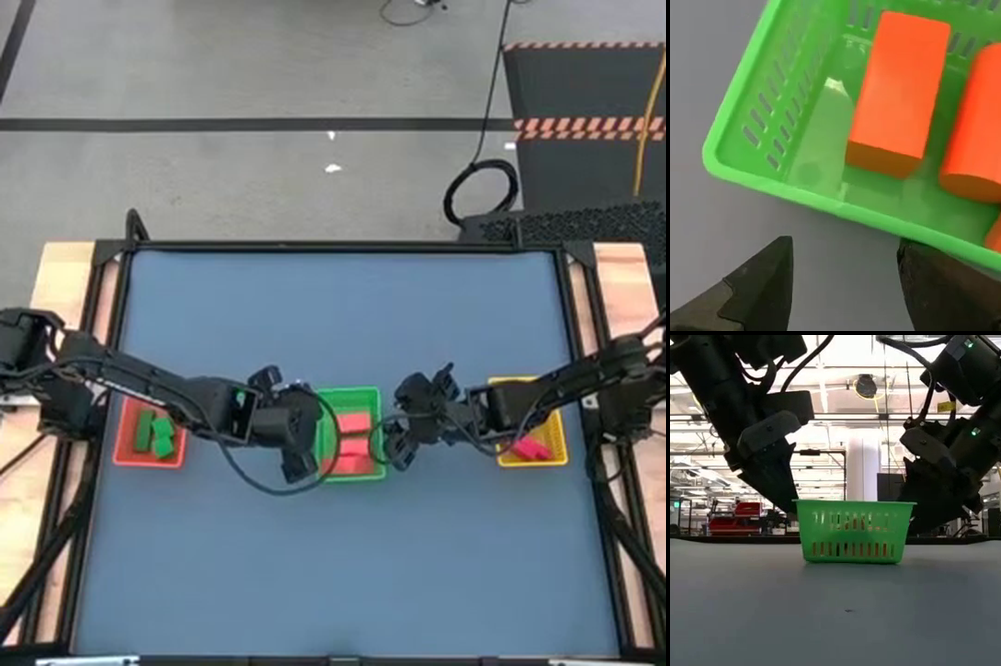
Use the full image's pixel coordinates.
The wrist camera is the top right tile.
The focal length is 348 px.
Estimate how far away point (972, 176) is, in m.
0.133
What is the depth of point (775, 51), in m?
0.123
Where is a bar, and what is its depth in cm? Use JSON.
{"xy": [902, 91], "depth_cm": 13.5}
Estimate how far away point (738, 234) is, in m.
0.172
